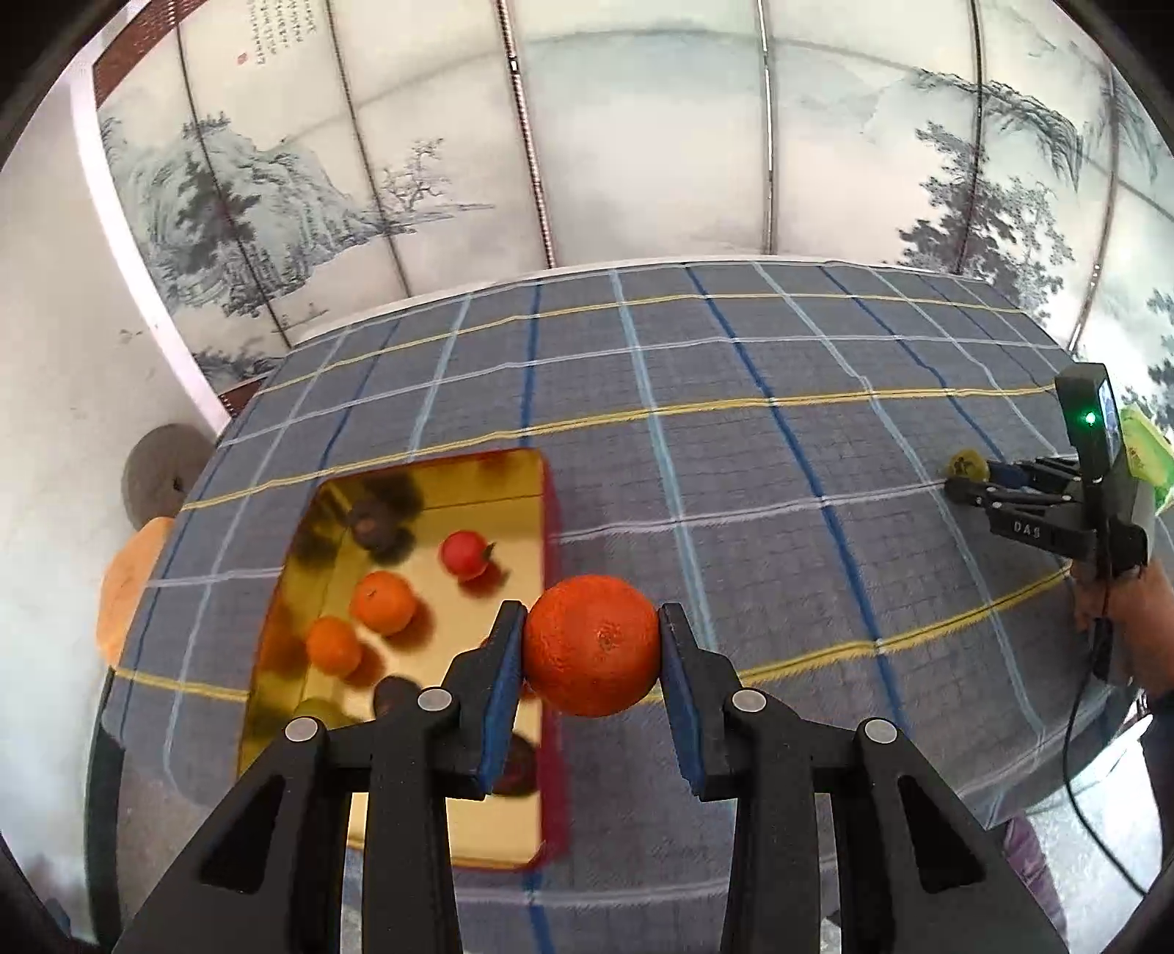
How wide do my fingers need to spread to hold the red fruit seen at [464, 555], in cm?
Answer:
Close to 3.2 cm.
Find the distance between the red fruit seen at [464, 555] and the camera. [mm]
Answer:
It's about 265 mm away.
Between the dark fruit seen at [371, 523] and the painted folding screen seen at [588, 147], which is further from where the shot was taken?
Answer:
That would be the painted folding screen.
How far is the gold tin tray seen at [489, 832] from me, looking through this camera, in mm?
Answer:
Estimated at 178 mm.
